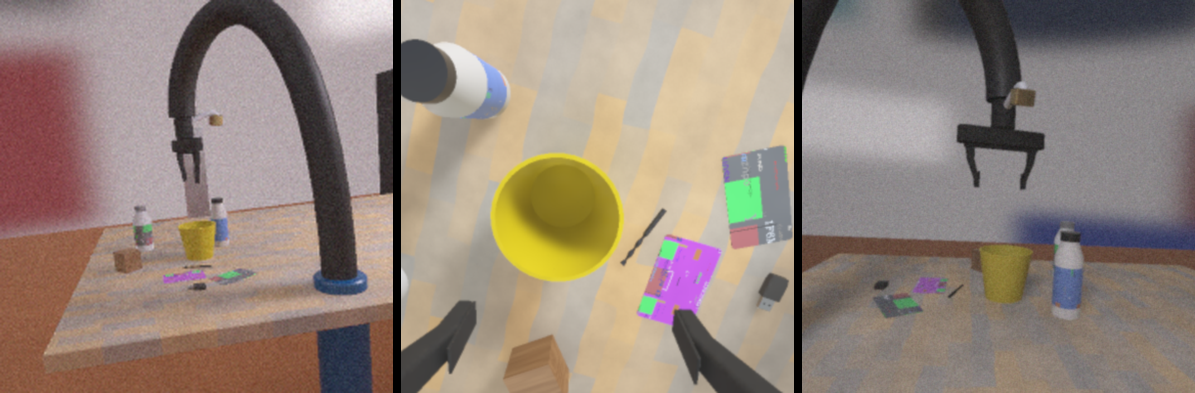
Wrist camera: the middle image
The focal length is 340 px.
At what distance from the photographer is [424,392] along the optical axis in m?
0.343

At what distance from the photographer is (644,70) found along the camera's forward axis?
28.9 centimetres

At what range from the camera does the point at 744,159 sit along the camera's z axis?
1.012 ft

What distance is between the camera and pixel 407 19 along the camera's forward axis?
0.886ft

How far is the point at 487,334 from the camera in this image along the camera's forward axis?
1.090 ft

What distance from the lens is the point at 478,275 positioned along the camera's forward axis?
0.319 m

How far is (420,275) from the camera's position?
0.316 metres
